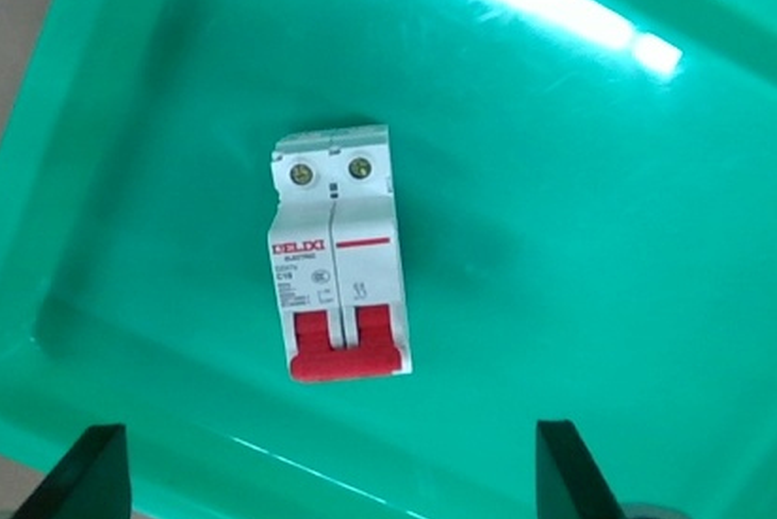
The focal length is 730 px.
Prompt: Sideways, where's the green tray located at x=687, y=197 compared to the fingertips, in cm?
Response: Right by 12.3 cm

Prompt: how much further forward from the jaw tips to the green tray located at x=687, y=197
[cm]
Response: 10.3 cm

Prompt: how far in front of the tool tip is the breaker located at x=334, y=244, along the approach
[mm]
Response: 44 mm

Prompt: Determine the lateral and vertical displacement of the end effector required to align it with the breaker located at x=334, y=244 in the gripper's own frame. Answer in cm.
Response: Left by 0.1 cm, up by 3.5 cm

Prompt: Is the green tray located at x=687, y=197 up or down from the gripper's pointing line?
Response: Up

